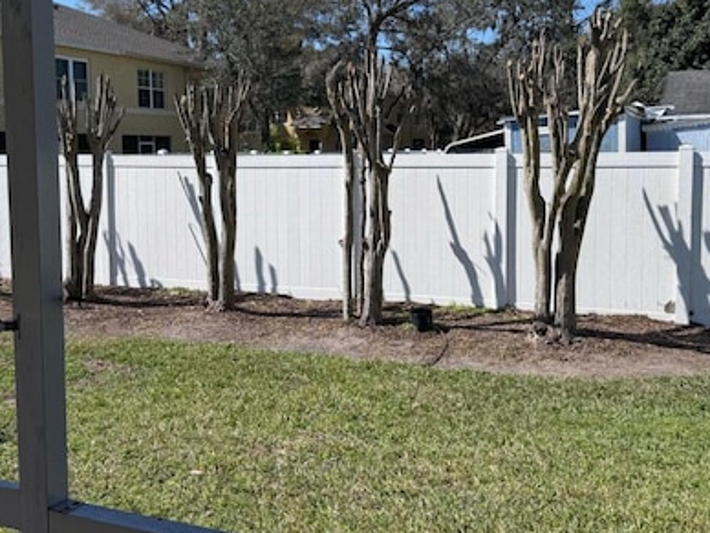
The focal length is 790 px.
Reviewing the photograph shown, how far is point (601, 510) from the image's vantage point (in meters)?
3.33

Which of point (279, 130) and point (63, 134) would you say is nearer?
point (63, 134)

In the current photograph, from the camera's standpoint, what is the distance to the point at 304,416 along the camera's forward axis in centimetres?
458

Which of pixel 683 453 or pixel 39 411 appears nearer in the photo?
pixel 39 411

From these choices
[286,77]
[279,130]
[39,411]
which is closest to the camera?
[39,411]

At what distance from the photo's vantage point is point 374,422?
4485 mm

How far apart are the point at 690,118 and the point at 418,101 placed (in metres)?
8.19

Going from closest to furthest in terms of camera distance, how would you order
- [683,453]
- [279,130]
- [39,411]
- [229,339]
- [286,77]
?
[39,411] < [683,453] < [229,339] < [286,77] < [279,130]

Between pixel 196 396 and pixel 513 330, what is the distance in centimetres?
288

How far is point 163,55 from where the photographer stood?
22513 mm

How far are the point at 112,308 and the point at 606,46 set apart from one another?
202 inches

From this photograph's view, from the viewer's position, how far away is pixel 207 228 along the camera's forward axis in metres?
7.70

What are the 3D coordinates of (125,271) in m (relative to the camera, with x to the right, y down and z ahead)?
(-2.61, 0.06, 8.92)

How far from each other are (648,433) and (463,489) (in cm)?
134

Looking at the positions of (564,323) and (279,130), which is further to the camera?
(279,130)

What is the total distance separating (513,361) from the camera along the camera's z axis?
5.84 meters

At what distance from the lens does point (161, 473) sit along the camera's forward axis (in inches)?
146

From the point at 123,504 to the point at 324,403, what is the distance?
1669mm

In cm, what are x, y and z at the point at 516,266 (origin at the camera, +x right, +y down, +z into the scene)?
(150, -1, 735)

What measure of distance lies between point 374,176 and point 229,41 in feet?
60.0

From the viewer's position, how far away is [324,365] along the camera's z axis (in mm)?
5730

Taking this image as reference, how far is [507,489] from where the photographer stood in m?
3.54

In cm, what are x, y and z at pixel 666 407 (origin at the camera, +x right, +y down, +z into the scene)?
(186, 84, 478)
